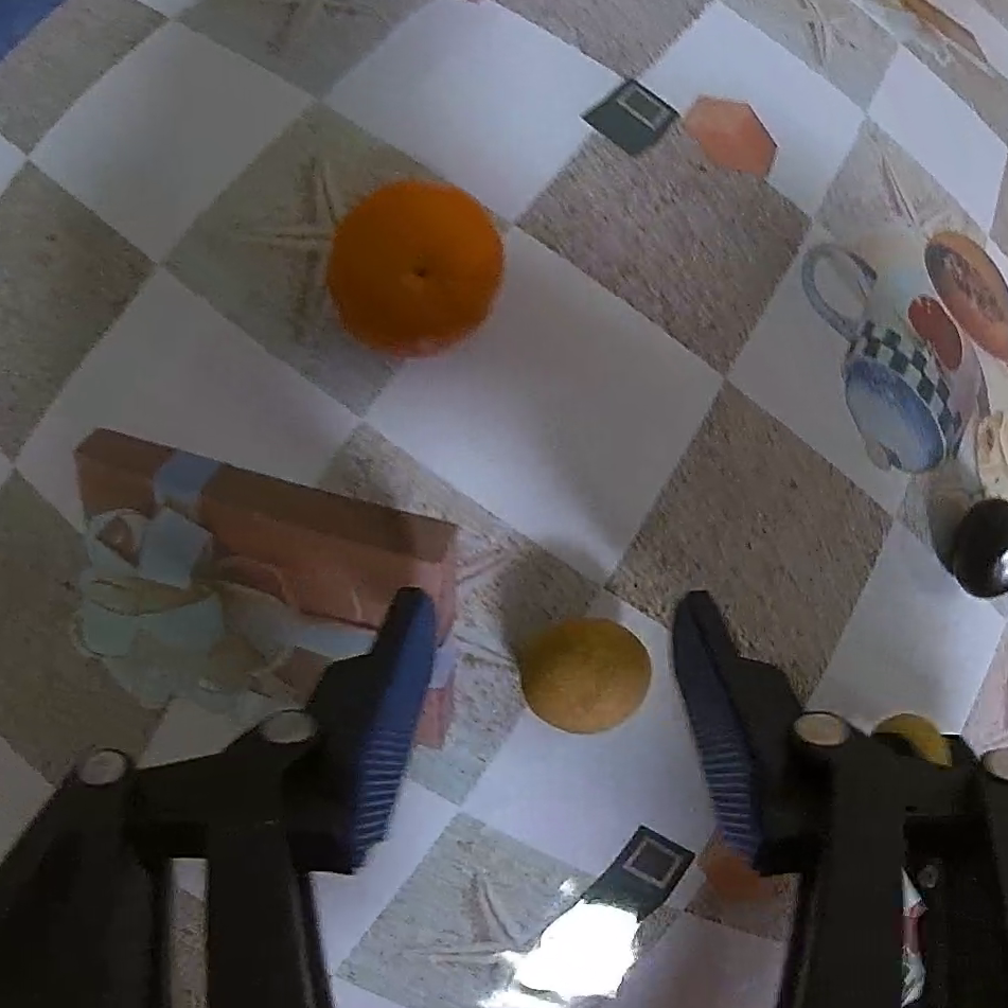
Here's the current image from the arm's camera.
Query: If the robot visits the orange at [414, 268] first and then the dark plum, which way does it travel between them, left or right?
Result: right
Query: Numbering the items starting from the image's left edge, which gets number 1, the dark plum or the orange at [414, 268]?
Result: the orange
